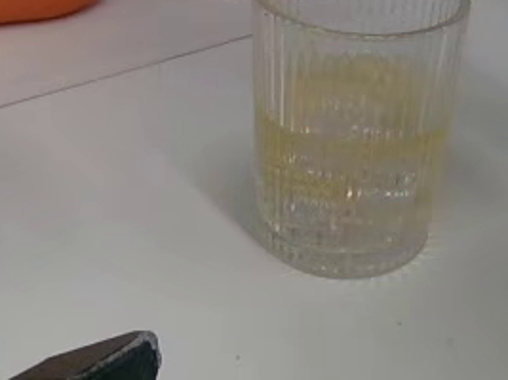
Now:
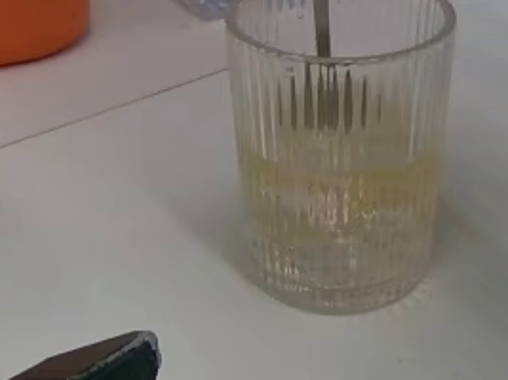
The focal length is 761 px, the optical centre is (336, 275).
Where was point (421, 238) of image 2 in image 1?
[423, 210]
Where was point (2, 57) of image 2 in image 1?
[20, 15]
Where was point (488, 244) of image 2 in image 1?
[484, 220]
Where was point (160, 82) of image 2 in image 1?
[174, 48]
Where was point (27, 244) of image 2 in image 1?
[44, 196]
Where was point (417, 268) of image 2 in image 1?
[417, 239]
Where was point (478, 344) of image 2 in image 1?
[471, 313]
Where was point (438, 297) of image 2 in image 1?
[436, 267]
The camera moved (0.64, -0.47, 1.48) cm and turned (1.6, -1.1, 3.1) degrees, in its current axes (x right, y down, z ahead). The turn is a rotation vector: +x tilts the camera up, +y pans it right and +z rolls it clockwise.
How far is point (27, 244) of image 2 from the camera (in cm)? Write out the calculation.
Match in image 1: (44, 196)
Lens distortion: small
With the camera's turn undone = (44, 196) rotated by (-1.6, 1.1, -3.1) degrees = (58, 233)
Shift in x = 58 - 27 = 31 px
Pixels from centre = 58 - 336 = -278 px
Depth = (focal length * move right - pixels from centre * move ahead) / shift = (761 * 0.64 - (-278) * 1.48) / 31 = (487.04 - (-411.44)) / 31 = 898.48 / 31 = 29.0 cm
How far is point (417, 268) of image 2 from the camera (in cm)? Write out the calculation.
Match in image 1: (417, 239)
Lens distortion: small
With the camera's turn undone = (417, 239) rotated by (-1.6, 1.1, -3.1) degrees = (430, 255)
Shift in x = 430 - 417 = 13 px
Pixels from centre = 430 - 336 = 94 px
Depth = (focal length * move right - pixels from centre * move ahead) / shift = (761 * 0.64 - 94 * 1.48) / 13 = (487.04 - 139.12) / 13 = 347.92 / 13 = 26.8 cm
